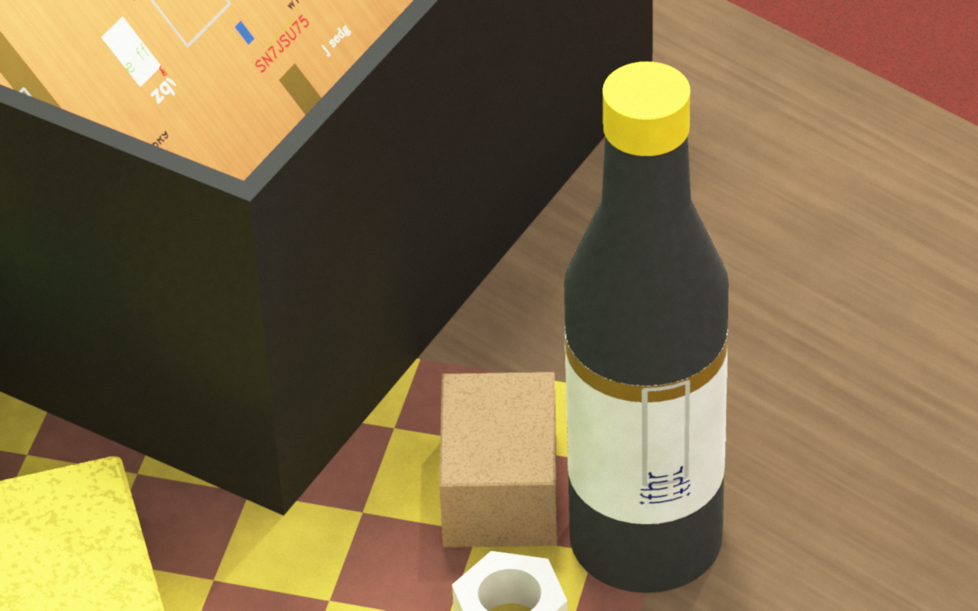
Distance between the bottle at (646, 352) and the box at (498, 460) please
(a) 1.2 ft
(b) 0.7 ft
(c) 0.4 ft
c
Distance of the box at (498, 460) from the lens?
(a) 7.7 ft
(b) 4.4 ft
b
I'm wondering how far point (439, 135) is from point (325, 521).
(a) 0.9 ft
(b) 0.5 ft
(c) 0.3 ft
b
Point (286, 450) is how far from the camera?
(a) 2.3 ft
(b) 4.5 ft
b
Give me the depth of point (439, 135).
(a) 4.6 ft
(b) 1.2 ft
(c) 2.3 ft
a
